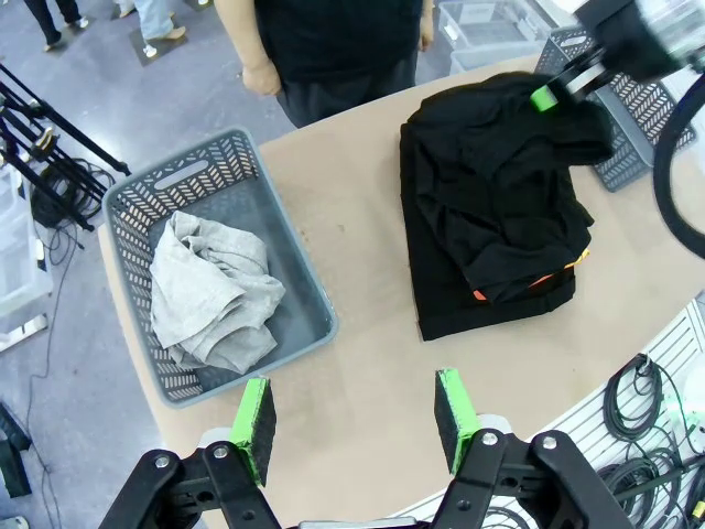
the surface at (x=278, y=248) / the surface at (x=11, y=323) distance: 1.728 m
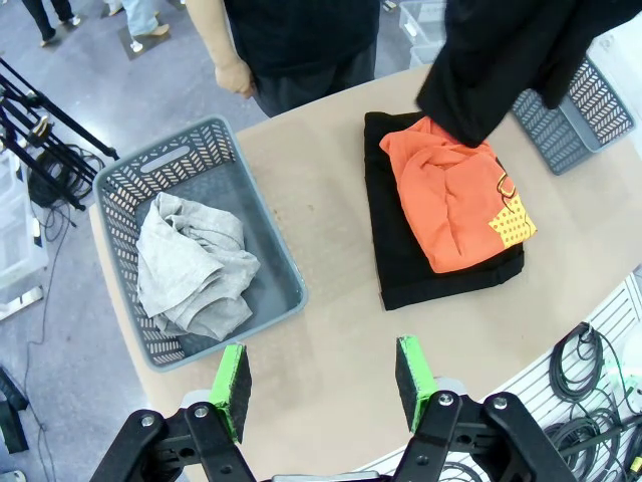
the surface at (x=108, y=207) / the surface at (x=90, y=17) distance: 2.498 m
